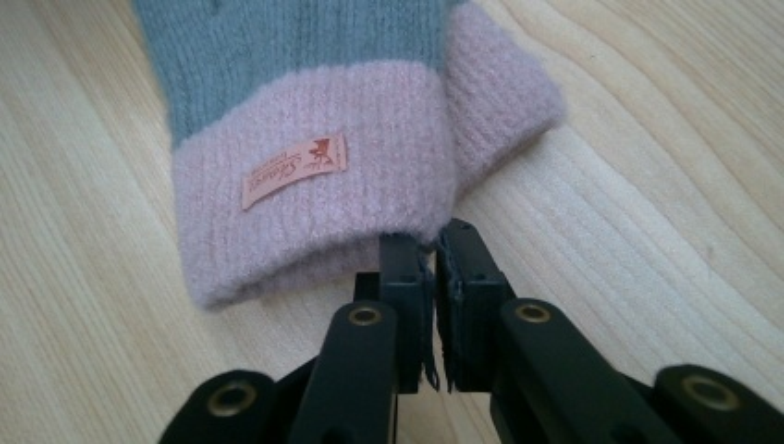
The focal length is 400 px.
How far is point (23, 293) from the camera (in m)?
0.136
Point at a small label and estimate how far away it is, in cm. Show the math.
Position in the image: (315, 158)
Edges: (243, 188), (344, 147)
Apparent size = sqrt((344 - 243)^2 + (188 - 147)^2) = 109 px
Physical size ≈ 3.2 cm
Depth = focal length * physical size / apparent size = 400 * 3.2 / 109 = 11.7 cm
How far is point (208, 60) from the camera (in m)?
0.140
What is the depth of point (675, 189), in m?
0.131
